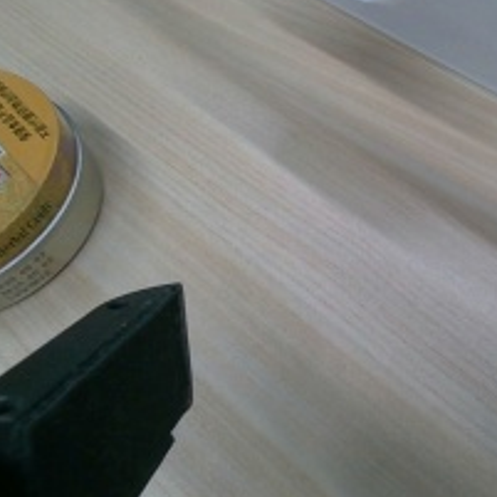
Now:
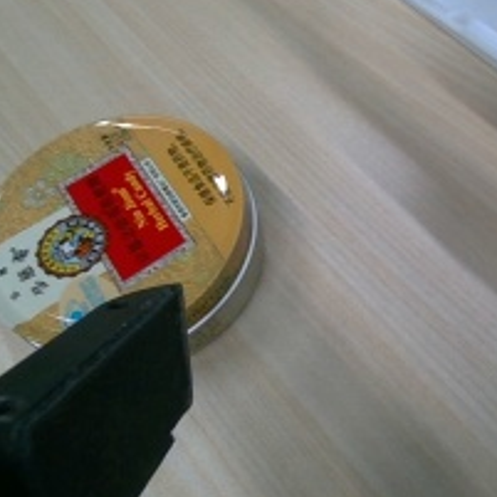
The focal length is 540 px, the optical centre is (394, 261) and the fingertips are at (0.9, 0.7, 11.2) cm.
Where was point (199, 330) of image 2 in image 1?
[26, 263]
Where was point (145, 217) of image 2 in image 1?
out of view
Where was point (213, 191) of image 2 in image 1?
[28, 128]
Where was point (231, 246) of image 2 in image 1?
[45, 172]
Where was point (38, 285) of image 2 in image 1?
out of view
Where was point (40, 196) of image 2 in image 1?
out of view
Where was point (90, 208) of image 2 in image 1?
out of view
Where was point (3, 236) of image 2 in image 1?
out of view
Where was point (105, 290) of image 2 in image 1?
out of view
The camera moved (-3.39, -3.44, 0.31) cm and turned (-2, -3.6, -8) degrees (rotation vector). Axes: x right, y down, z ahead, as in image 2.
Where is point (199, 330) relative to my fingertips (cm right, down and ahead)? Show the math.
Same point in image 1: (26, 263)
Lens distortion: small
With the camera's turn undone = (26, 263) rotated by (2, 3.6, 8) degrees = (77, 197)
Shift in y = 197 - 330 = -133 px
Pixels from centre = 197 - 261 = -64 px
Depth = (focal length * move down - pixels from centre * move ahead) / shift = (540 * (-3.44) - (-64) * 0.31) / (-133) = (-1857.6 - (-19.84)) / (-133) = -1837.76 / (-133) = 13.8 cm
Right of the camera = (x - centre x) * depth / focal length = (199 - 394) * 13.8 / 540 = -5.0 cm
Down from the camera = (y - centre y) * depth / focal length = (330 - 261) * 13.8 / 540 = 1.8 cm
From the fingertips = (right, down, depth) - fingertips = (-5.0, 1.8, 13.8) - (0.9, 0.7, 11.2) = (-5.9, 1.1, 2.6) cm
Would the fingertips close on that exact spot? no
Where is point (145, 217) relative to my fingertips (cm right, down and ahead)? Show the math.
Same point in image 1: out of view, so can't triangulate
Depth by eye ~ 14.0 cm
Right of the camera = (x - centre x) * depth / focal length = (145 - 394) * 14.0 / 540 = -6.5 cm
Down from the camera = (y - centre y) * depth / focal length = (217 - 261) * 14.0 / 540 = -1.1 cm
From the fingertips = (right, down, depth) - fingertips = (-6.5, -1.1, 14.0) - (0.9, 0.7, 11.2) = (-7.4, -1.8, 2.8) cm
Would the fingertips close on that exact spot? no
